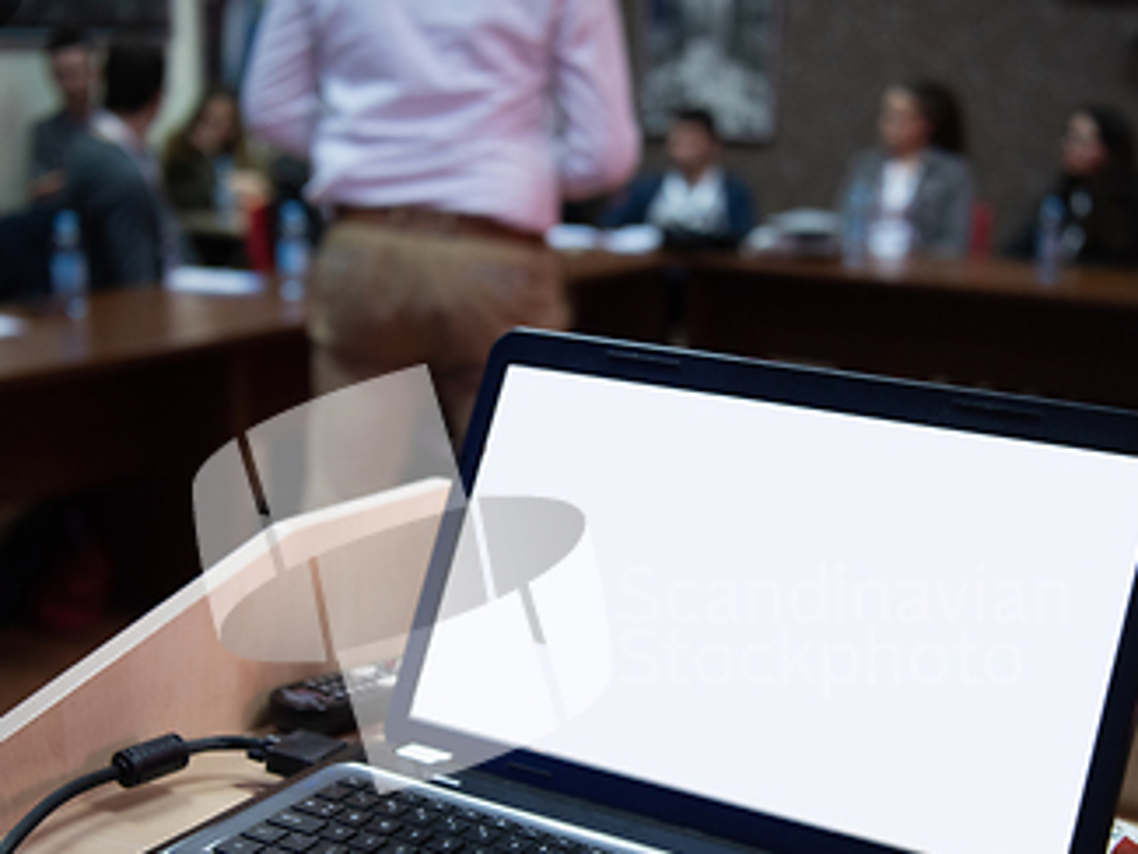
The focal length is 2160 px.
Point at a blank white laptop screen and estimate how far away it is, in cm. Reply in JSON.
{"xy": [821, 614], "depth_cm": 103.4}
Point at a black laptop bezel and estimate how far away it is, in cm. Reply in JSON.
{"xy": [884, 407], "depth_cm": 102.8}
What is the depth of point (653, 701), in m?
1.070
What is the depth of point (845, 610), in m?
1.029
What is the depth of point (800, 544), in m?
1.046
